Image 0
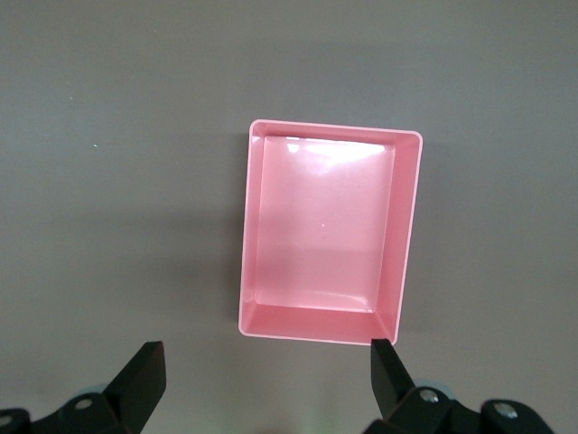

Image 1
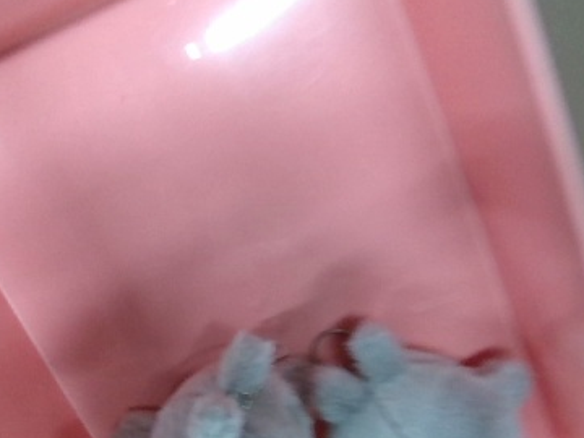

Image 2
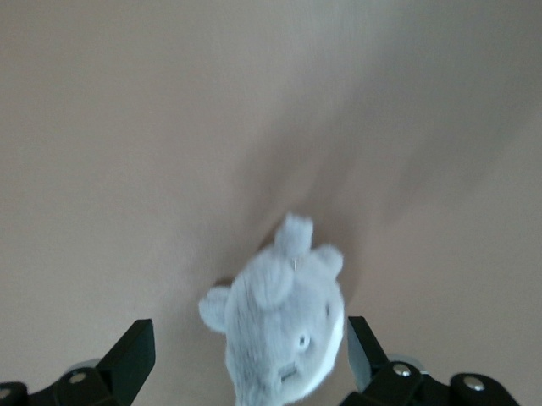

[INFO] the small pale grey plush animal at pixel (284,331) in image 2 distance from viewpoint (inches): 6.9
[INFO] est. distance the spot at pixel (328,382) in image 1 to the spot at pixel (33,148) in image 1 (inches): 6.6
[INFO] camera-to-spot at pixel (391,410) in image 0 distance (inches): 4.6
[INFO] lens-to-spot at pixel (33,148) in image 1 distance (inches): 10.9
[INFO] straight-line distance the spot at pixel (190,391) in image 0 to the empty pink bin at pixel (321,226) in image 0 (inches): 15.8
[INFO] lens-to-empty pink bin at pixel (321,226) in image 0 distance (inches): 23.8
